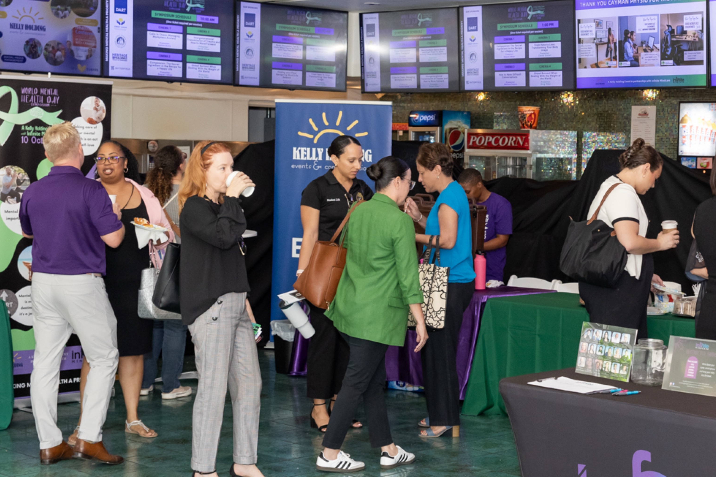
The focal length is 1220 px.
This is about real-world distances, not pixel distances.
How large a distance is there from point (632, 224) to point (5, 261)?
3.78 metres

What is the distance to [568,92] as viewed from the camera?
363 inches

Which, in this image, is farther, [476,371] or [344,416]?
[476,371]

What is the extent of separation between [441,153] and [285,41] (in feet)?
11.6

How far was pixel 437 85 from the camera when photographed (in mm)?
9680

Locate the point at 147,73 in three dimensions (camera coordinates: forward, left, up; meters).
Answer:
(9.12, 1.51, 1.19)

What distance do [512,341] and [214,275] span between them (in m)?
2.26

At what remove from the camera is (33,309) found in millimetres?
6353

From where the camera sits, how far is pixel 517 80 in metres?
9.10

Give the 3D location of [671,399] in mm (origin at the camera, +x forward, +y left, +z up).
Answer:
(3843, -1006, -519)

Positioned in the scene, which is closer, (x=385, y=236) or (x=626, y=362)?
(x=626, y=362)

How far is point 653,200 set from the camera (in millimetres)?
8351

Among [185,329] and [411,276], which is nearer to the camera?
[411,276]

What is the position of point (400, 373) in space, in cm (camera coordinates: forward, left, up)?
(787, -27, -86)

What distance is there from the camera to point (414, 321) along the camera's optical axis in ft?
19.5

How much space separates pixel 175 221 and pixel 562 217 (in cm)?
290

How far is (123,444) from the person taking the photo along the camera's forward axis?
649 cm

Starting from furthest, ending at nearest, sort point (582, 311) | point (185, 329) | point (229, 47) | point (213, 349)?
point (229, 47) → point (185, 329) → point (582, 311) → point (213, 349)

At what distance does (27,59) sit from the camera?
8.66 m

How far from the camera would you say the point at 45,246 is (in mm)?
5786

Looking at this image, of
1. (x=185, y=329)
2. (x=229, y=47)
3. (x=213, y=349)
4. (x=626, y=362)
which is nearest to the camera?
(x=626, y=362)

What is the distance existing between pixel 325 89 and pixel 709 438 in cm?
685

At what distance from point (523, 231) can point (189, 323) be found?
4.39 meters
